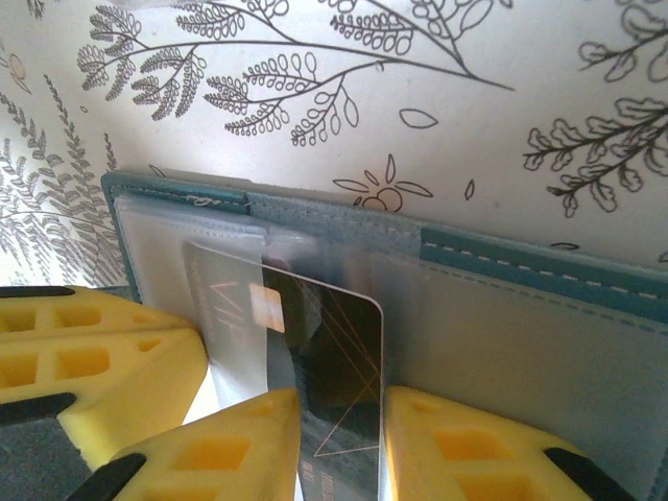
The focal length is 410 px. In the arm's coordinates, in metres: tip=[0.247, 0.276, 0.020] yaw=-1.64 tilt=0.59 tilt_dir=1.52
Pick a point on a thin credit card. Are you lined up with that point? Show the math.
Thin credit card: at (279, 329)
Going straight down, the gripper lands at: (342, 405)
Error right in the picture ≈ -0.015 m
Error up in the picture ≈ 0.016 m
Picture right, in the arm's axes = (cos(yaw), sin(yaw)) = (cos(-1.64), sin(-1.64)) = (-0.069, -0.998)
Picture up, in the arm's axes = (-sin(yaw), cos(yaw)) = (0.998, -0.069)
Move = error right × picture right + error up × picture up = -0.015 × (-0.069, -0.998) + 0.016 × (0.998, -0.069) = (0.017, 0.014) m
New position = tip + move = (0.247, 0.276) + (0.017, 0.014) = (0.264, 0.290) m
Length of the move = √(0.017² + 0.014²) = 0.022 m
Lined up (within 0.02 m)? 0.022 ≥ 0.02, so no
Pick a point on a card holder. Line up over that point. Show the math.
Card holder: at (546, 338)
Going straight down, the gripper lands at: (342, 405)
Error right in the picture ≈ 0.037 m
Error up in the picture ≈ 0.030 m
Picture right, in the arm's axes = (cos(yaw), sin(yaw)) = (cos(-1.64), sin(-1.64)) = (-0.069, -0.998)
Picture up, in the arm's axes = (-sin(yaw), cos(yaw)) = (0.998, -0.069)
Move = error right × picture right + error up × picture up = 0.037 × (-0.069, -0.998) + 0.030 × (0.998, -0.069) = (0.027, -0.039) m
New position = tip + move = (0.247, 0.276) + (0.027, -0.039) = (0.274, 0.237) m
Length of the move = √(0.027² + (-0.039)²) = 0.047 m
Already lined up (within 0.02 m)? 0.047 ≥ 0.02, so no
